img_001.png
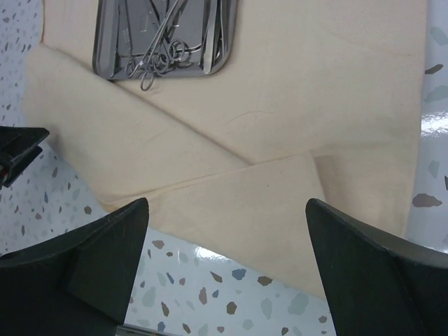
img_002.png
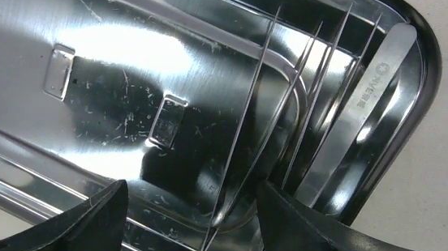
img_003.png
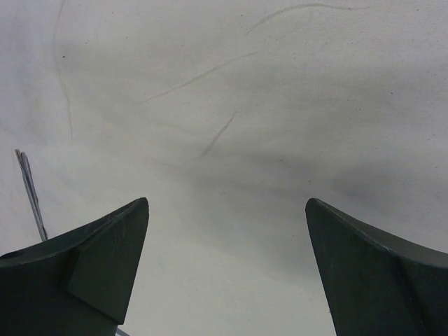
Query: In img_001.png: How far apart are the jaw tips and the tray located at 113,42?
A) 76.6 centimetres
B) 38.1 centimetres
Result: B
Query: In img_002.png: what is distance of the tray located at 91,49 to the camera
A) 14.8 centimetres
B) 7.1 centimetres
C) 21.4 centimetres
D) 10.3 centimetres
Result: A
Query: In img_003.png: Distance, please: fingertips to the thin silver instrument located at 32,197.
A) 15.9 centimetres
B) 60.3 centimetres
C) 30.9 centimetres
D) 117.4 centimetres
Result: C
